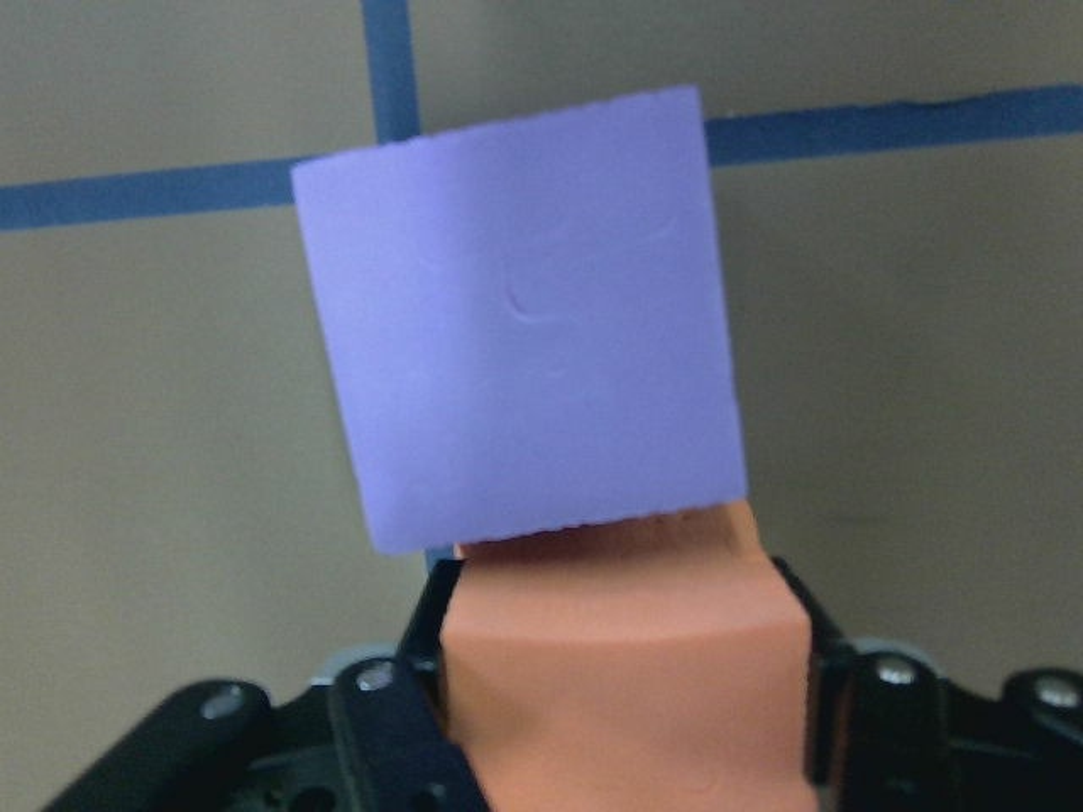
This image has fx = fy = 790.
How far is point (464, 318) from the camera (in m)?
0.114
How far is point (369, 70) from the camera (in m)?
0.169
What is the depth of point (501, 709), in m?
0.101
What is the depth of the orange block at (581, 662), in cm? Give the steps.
Physical size ~ 5.0 cm
Edge pixels: (446, 667), (808, 656)
Size in the image = sqrt((808 - 446)**2 + (667 - 656)**2) = 362 px
Depth = focal length * physical size / size in the image = 790 * 5.0 / 362 = 10.9 cm
